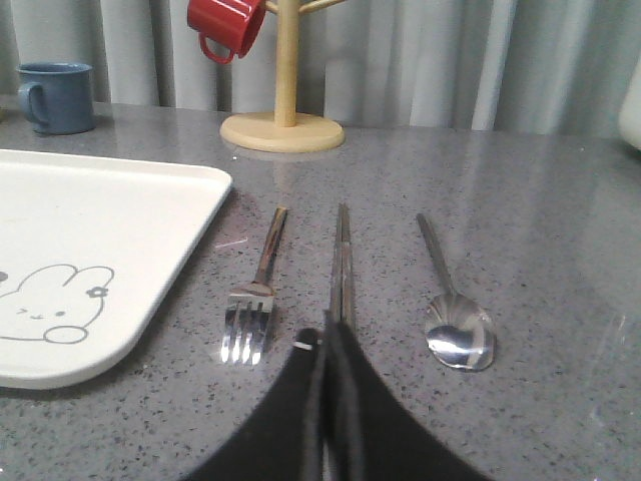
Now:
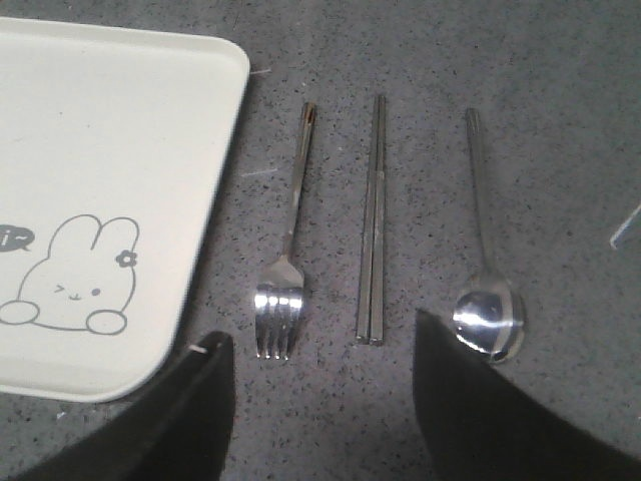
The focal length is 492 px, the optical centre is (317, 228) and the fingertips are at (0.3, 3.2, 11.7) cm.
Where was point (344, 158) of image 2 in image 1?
[312, 238]
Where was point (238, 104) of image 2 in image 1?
[219, 202]
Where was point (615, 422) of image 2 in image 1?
[607, 417]
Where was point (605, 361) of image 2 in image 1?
[582, 370]
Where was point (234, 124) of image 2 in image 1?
[214, 213]
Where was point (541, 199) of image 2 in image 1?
[492, 264]
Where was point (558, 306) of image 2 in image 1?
[525, 330]
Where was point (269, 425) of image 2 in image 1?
[232, 418]
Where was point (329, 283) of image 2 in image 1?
[299, 312]
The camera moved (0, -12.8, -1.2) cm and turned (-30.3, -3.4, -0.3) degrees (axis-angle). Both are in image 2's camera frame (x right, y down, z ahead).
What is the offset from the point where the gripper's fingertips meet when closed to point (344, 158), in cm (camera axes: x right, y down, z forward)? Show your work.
Match in image 1: (312, 238)
Lens distortion: small
Corrected for the turn = (312, 238) rotated by (30.3, 3.4, 0.3) degrees = (344, -46)
Disparity in y = -46 - 158 = -204 px
Pixels from centre = -46 - 228 = -274 px
Depth = (focal length · move down - pixels from centre · move ahead) / disparity = (492 · (-12.8) - (-274) · (-1.2)) / (-204) = (-6297.6 - 328.8) / (-204) = -6626.4 / (-204) = 32.5 cm
Right of the camera = (x - centre x) · depth / focal length = (344 - 317) · 32.5 / 492 = 1.8 cm
Down from the camera = (y - centre y) · depth / focal length = (158 - 228) · 32.5 / 492 = -4.6 cm
Offset = (right, down, depth) - fingertips = (1.8, -4.6, 32.5) - (0.3, 3.2, 11.7) = (1.5, -7.8, 20.8) cm
Between the fingers? no
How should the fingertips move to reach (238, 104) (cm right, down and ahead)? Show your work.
Match in image 1: (219, 202)
Lens distortion: small
Corrected for the turn = (219, 202) rotated by (30.3, 3.4, 0.3) degrees = (235, -94)
Disparity in y = -94 - 104 = -198 px
Pixels from centre = -94 - 228 = -322 px
Depth = (focal length · move down - pixels from centre · move ahead) / disparity = (492 · (-12.8) - (-322) · (-1.2)) / (-198) = (-6297.6 - 386.4) / (-198) = -6684 / (-198) = 33.8 cm
Right of the camera = (x - centre x) · depth / focal length = (238 - 317) · 33.8 / 492 = -5.4 cm
Down from the camera = (y - centre y) · depth / focal length = (104 - 228) · 33.8 / 492 = -8.5 cm
Offset = (right, down, depth) - fingertips = (-5.4, -8.5, 33.8) - (0.3, 3.2, 11.7) = (-5.7, -11.7, 22.1) cm
Between the fingers? no
